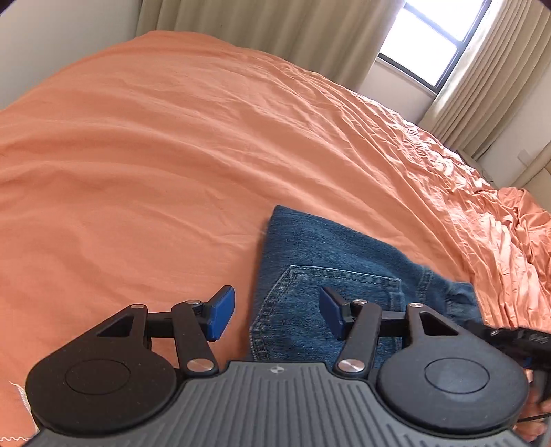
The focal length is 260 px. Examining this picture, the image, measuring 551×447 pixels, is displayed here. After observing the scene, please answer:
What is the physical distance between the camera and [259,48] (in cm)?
114.6

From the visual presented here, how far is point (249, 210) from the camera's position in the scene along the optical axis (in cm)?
28.4

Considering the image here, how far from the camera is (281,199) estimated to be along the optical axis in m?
0.31

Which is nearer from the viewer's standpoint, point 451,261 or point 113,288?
point 113,288

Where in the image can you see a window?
[427,37]

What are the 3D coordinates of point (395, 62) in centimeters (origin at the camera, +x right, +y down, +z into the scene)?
(76.6, -107.8, 127.9)

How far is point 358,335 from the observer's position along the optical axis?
0.08m

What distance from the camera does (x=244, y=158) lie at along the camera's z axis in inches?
13.05

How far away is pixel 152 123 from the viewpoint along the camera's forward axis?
12.14 inches

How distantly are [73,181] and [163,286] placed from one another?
16.2 centimetres

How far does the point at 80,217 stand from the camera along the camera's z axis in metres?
0.20

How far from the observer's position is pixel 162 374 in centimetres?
5.4

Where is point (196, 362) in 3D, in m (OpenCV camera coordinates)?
(-0.022, 0.036, 0.062)

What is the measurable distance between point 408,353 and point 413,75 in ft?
6.11

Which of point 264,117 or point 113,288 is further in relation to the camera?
point 264,117

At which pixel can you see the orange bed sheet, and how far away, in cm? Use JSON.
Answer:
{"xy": [172, 154], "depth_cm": 28.6}

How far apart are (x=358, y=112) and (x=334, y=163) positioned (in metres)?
0.37

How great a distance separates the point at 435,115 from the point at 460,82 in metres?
0.31

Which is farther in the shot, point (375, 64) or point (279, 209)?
point (375, 64)
